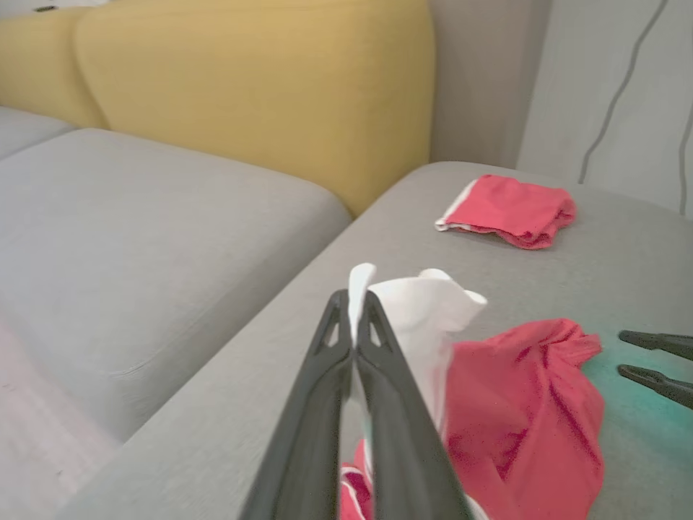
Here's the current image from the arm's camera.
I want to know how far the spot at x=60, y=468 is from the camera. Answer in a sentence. The spot at x=60, y=468 has a depth from the camera of 27.4 in.
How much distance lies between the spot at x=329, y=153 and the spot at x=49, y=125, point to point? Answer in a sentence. The vector from the spot at x=329, y=153 to the spot at x=49, y=125 has a length of 49.4 in.
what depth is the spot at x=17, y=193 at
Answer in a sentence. Relative to the camera, the spot at x=17, y=193 sits at a depth of 33.6 in.
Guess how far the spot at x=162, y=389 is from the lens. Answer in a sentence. The distance from the camera to the spot at x=162, y=389 is 18.8 in.
